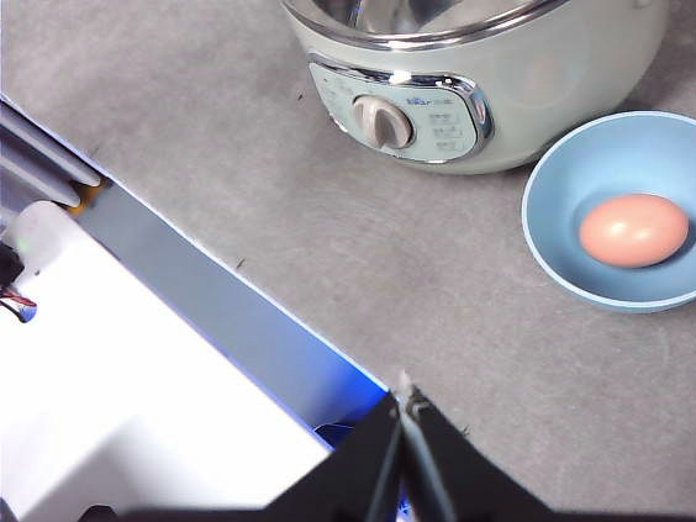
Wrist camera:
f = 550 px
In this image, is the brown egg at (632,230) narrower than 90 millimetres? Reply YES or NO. YES.
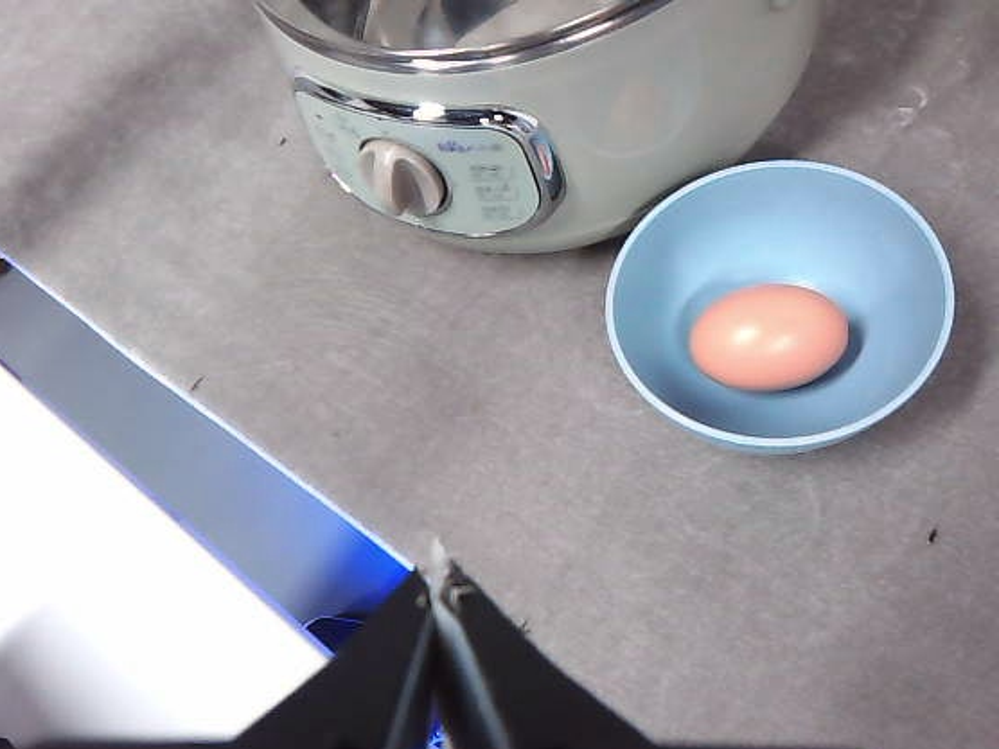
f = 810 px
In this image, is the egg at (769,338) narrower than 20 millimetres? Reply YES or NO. NO.
